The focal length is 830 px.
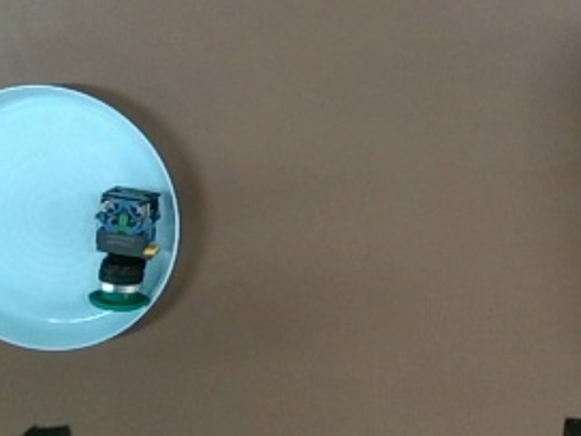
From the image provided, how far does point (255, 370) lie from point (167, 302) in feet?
0.258

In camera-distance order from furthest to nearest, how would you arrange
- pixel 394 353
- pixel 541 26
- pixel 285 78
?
pixel 394 353, pixel 285 78, pixel 541 26

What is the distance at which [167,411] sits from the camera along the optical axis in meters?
0.626

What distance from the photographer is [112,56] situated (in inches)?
22.35

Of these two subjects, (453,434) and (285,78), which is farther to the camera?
(453,434)

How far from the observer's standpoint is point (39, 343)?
0.608 m

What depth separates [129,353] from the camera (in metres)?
0.620

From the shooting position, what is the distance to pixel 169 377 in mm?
619

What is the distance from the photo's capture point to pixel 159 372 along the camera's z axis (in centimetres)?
62.0

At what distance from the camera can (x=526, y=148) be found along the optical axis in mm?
541

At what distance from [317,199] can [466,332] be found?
0.139 meters

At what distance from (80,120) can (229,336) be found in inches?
7.19

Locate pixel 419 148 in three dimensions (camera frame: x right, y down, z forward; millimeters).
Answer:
(88, -47, 552)

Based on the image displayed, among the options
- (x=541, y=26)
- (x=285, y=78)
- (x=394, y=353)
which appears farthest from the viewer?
(x=394, y=353)

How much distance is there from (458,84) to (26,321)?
346mm

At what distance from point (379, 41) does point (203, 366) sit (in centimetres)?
26.2

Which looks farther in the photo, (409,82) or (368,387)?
(368,387)

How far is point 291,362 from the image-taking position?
1.979 feet

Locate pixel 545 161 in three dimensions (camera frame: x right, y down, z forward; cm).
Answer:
(17.2, -3.8, 54.1)

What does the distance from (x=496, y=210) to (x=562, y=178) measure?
0.049 meters

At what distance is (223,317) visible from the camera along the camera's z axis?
1.976ft

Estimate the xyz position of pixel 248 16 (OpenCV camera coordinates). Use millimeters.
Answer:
(-27, -135, 547)
